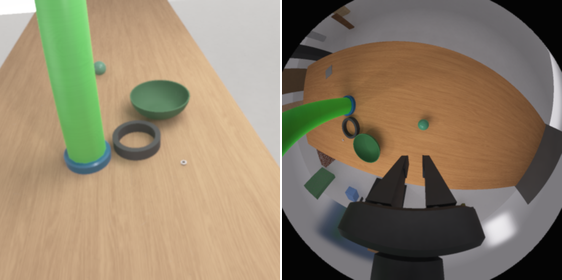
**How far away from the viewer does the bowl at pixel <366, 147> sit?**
39.5 centimetres

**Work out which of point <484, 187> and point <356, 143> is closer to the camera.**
point <356, 143>

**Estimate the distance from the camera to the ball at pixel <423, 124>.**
31.7 centimetres

